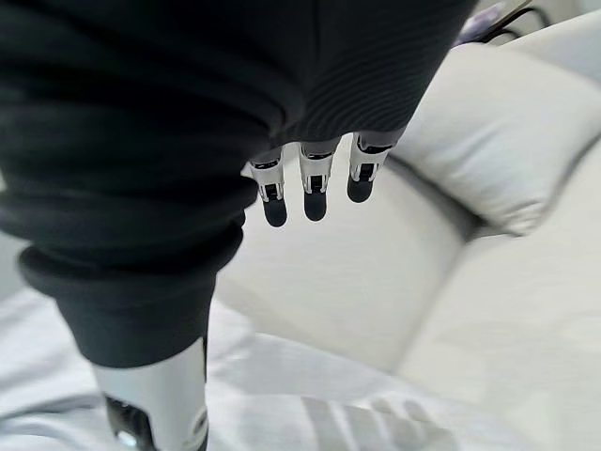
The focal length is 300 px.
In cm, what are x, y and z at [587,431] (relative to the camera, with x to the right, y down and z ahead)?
(23.3, 14.8, 22.2)

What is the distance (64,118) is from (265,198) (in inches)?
5.62

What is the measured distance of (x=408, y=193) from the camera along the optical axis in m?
0.56

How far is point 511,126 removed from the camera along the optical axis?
0.50 m

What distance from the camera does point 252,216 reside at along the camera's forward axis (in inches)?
16.70

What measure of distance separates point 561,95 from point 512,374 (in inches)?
19.40

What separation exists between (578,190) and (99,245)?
66.3cm

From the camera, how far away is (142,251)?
52 millimetres

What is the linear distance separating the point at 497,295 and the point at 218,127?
0.47 metres

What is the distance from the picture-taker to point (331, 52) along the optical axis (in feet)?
0.20

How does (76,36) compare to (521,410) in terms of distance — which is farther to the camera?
(521,410)

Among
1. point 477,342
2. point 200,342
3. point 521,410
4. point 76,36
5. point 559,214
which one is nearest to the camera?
point 76,36

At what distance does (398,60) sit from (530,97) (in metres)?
0.61

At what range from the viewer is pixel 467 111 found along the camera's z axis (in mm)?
509

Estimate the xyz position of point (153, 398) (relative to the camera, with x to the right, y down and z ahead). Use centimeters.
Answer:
(-2.9, 3.4, 6.4)

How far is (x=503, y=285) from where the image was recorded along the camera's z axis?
0.41 m

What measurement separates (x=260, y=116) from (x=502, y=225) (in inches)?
22.22

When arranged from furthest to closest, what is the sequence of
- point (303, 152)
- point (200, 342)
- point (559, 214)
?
point (559, 214) > point (303, 152) > point (200, 342)

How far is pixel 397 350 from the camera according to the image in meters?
0.43

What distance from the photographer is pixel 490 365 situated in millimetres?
321

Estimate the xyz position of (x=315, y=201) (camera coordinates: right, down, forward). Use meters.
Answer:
(0.019, -0.025, 0.193)

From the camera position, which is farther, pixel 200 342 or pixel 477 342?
pixel 477 342

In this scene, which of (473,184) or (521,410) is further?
(473,184)
